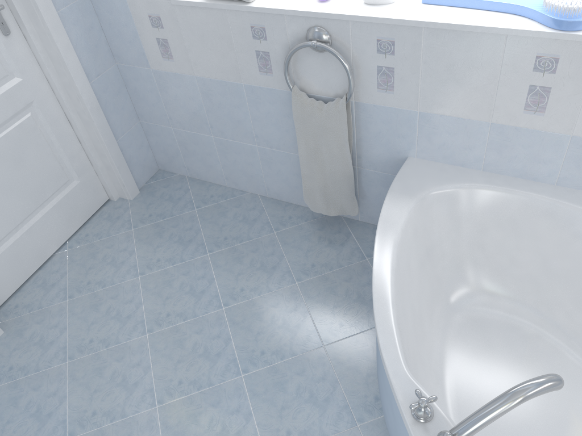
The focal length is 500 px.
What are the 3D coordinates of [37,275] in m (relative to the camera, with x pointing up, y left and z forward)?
(-0.28, 1.22, 2.43)

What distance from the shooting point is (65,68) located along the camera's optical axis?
219 centimetres

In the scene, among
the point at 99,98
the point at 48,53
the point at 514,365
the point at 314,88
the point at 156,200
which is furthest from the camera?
the point at 156,200

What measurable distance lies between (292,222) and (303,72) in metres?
0.78

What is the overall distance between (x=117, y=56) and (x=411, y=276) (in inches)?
66.8

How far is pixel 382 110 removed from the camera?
1.91 m

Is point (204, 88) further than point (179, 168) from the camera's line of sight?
No

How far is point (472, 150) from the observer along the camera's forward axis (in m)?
1.86

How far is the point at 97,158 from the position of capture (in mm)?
2565

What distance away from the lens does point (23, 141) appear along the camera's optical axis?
7.30ft

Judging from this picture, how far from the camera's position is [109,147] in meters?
2.51

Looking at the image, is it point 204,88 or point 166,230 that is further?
point 166,230

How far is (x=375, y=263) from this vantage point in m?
1.65

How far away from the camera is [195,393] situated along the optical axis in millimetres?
1895

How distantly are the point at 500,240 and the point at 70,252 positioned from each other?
1.99 meters

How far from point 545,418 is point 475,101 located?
42.4 inches

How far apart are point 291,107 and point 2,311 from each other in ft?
5.26

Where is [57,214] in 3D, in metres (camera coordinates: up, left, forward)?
(0.02, 1.15, 2.48)

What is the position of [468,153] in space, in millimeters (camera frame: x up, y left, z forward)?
(240, -660, 1872)

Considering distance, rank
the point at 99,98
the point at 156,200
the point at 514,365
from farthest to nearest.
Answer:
the point at 156,200
the point at 99,98
the point at 514,365

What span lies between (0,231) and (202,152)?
99cm

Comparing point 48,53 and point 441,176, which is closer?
point 441,176

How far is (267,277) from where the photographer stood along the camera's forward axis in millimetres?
2244
